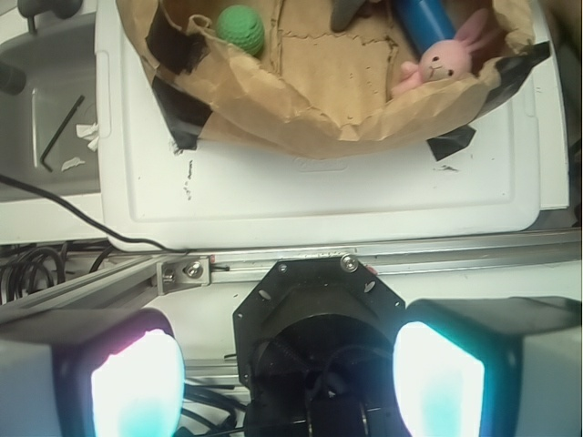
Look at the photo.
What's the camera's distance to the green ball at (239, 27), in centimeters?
That's 23.6 cm.
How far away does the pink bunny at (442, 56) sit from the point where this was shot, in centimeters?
The pink bunny at (442, 56) sits about 21.8 cm away.
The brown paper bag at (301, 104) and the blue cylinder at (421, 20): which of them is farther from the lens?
Probably the blue cylinder.
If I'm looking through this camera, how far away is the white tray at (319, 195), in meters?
That's 0.276 m.
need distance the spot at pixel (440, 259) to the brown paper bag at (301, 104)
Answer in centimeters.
Estimated: 20.1 cm.
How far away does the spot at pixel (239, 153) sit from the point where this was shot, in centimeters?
The spot at pixel (239, 153) sits about 28.0 cm away.
